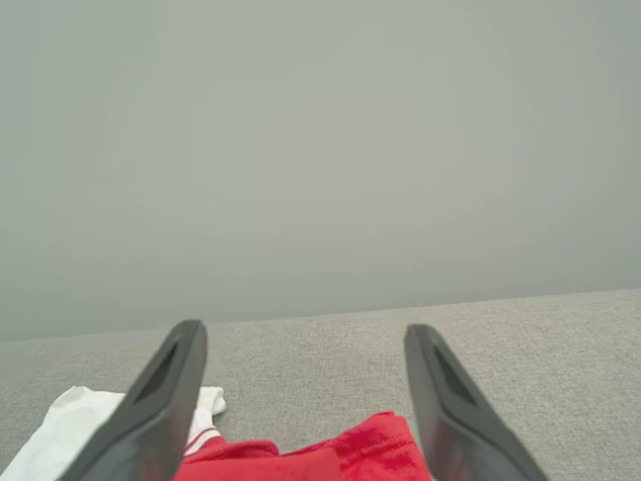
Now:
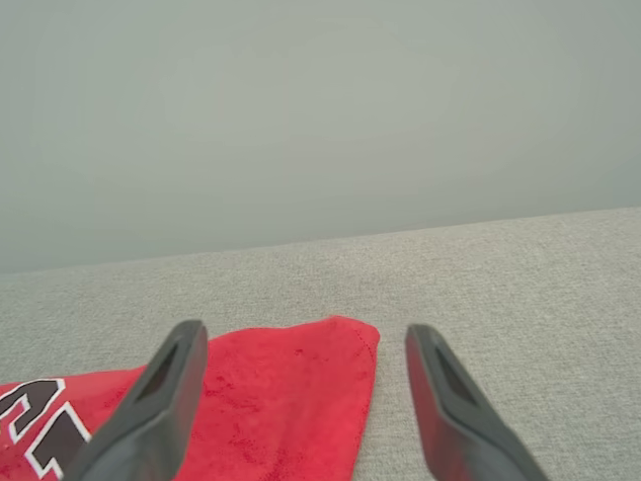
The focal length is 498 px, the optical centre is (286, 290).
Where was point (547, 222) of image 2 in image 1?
[546, 304]
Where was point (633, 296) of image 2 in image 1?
[628, 384]
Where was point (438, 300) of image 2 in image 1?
hidden
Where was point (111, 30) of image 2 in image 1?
[138, 114]
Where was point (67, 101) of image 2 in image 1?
[93, 175]
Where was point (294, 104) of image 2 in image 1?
[305, 183]
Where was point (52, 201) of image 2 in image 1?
[72, 265]
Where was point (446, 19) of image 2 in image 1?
[447, 111]
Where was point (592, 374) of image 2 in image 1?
[590, 464]
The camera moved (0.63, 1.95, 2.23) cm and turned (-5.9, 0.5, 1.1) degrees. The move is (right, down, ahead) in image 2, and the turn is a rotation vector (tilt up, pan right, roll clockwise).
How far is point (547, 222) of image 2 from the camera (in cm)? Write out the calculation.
In image 1: (546, 304)
Lens distortion: small
With the camera's turn undone = (546, 304) rotated by (5.9, -0.5, -1.1) degrees = (541, 248)
Shift in y = 248 - 222 = 26 px
Pixels from centre = 248 - 290 = -42 px
Depth = (focal length * move down - pixels from centre * move ahead) / shift = (498 * 1.95 - (-42) * 2.23) / 26 = (971.1 - (-93.66)) / 26 = 1064.76 / 26 = 41.0 cm
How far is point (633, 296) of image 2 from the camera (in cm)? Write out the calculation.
In image 1: (628, 384)
Lens distortion: small
With the camera's turn undone = (628, 384) rotated by (5.9, -0.5, -1.1) degrees = (618, 325)
Shift in y = 325 - 296 = 29 px
Pixels from centre = 325 - 290 = 35 px
Depth = (focal length * move down - pixels from centre * move ahead) / shift = (498 * 1.95 - 35 * 2.23) / 29 = (971.1 - 78.05) / 29 = 893.05 / 29 = 30.8 cm
